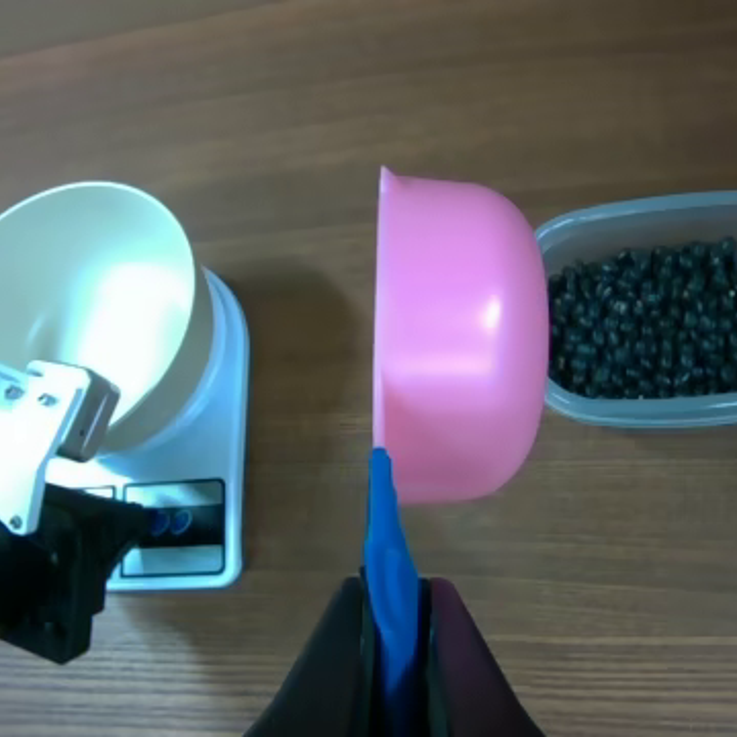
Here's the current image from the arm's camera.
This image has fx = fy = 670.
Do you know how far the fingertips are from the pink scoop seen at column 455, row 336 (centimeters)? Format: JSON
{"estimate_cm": 4.4}

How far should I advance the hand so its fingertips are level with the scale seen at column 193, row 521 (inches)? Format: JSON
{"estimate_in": 9.7}

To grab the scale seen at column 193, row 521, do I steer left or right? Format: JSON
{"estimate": "left"}

